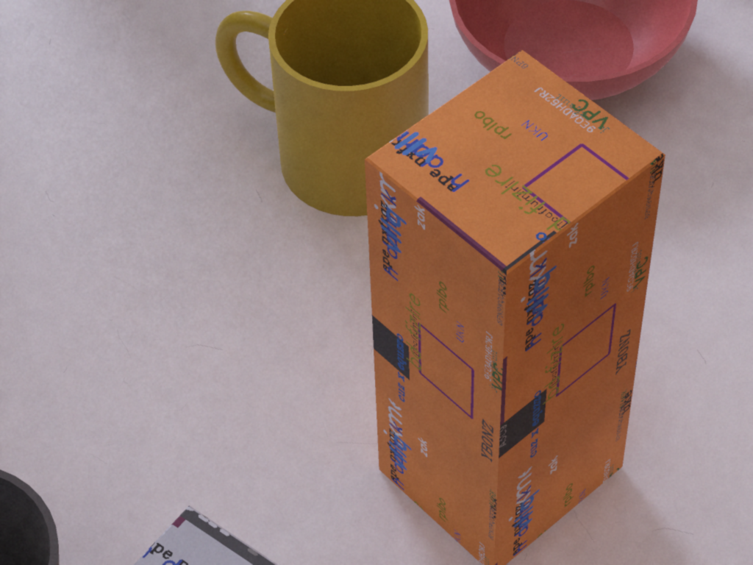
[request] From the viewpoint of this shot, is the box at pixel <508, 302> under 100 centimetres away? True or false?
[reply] True
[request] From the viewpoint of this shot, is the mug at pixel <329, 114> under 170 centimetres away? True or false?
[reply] True
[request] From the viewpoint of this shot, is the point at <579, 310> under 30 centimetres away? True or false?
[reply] False
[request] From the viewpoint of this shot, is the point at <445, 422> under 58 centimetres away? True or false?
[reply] False
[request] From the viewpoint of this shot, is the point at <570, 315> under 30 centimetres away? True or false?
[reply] False
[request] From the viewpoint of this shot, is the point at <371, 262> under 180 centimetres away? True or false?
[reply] True
